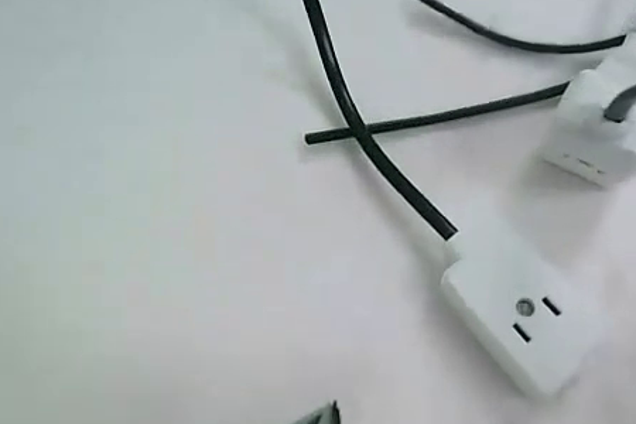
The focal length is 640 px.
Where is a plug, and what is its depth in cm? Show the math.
Location: (532, 320)
Edge pixels: (450, 238), (578, 366)
Size in the image = sqrt((578 - 450)^2 + (366 - 238)^2) = 181 px
Actual size: about 5.5 cm
Depth = focal length * actual size / size in the image = 640 * 5.5 / 181 = 19.4 cm
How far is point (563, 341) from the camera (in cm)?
19.2
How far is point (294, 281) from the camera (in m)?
0.225
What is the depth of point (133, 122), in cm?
24.5
